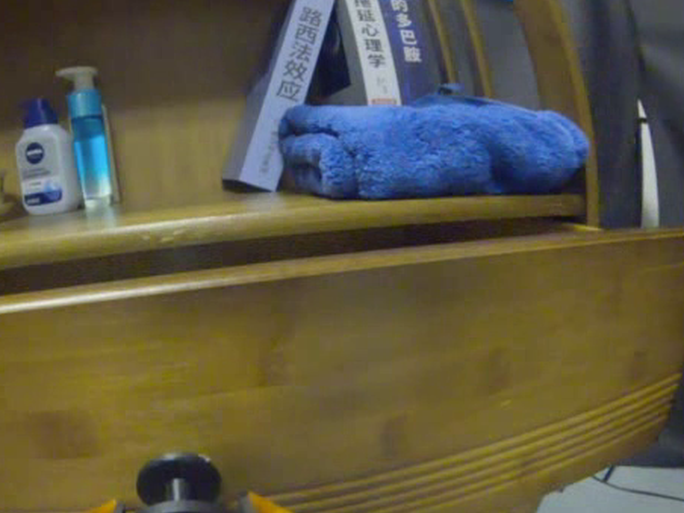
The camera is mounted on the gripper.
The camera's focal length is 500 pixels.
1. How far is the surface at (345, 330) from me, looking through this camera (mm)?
roughly 148 millimetres
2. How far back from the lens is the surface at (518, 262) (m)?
roughly 0.167 metres
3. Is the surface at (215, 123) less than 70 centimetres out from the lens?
yes
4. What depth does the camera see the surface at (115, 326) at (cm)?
roughly 12.5 centimetres
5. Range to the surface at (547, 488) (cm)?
roughly 19.6 centimetres
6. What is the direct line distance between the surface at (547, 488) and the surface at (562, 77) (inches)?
roughly 10.7 inches
